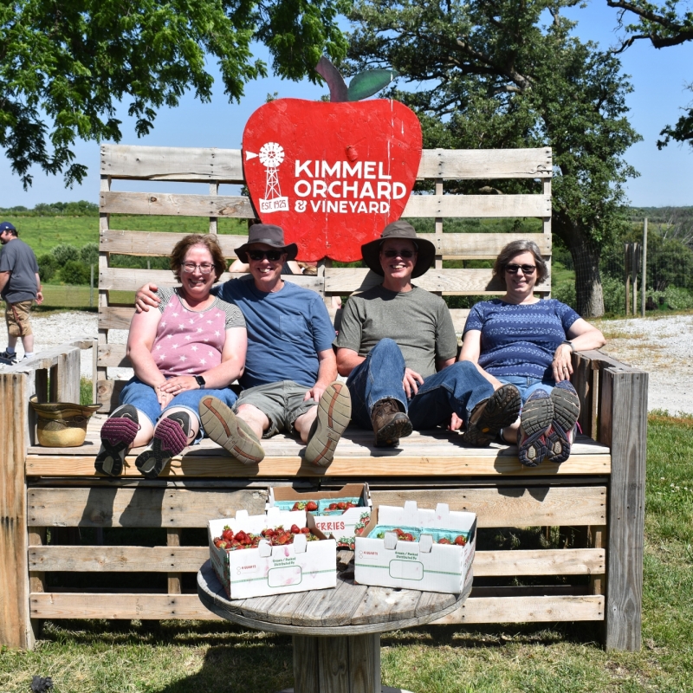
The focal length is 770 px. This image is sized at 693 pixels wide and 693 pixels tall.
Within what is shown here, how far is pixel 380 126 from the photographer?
5078 mm

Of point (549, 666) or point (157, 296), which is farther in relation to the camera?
point (157, 296)

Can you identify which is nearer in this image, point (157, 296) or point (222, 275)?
point (157, 296)

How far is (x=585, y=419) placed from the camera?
4.21 meters

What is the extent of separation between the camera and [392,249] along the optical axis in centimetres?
445

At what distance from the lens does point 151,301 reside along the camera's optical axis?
4.16 m

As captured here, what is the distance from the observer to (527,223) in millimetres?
27312

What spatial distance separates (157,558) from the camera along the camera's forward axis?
3.55 metres

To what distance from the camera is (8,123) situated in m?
16.5

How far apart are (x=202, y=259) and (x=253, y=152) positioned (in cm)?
117

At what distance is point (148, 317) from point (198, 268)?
14.7 inches

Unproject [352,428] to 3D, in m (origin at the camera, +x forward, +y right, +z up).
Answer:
(4.21, 0.03, -0.45)

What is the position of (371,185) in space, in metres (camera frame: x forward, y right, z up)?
(5.07, 0.16, 1.06)

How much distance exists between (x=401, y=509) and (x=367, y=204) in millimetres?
2829

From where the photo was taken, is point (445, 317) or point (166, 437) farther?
point (445, 317)

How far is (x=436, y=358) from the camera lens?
14.8ft

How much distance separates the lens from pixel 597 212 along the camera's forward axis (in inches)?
770

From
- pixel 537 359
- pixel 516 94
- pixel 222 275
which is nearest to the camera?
pixel 537 359

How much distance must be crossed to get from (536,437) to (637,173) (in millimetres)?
18638

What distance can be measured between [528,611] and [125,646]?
1.88 meters

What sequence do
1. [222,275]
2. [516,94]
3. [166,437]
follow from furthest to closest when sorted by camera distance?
1. [516,94]
2. [222,275]
3. [166,437]

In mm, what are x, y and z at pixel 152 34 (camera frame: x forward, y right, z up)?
(14719, -3696, 5961)

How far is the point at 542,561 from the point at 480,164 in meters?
2.67
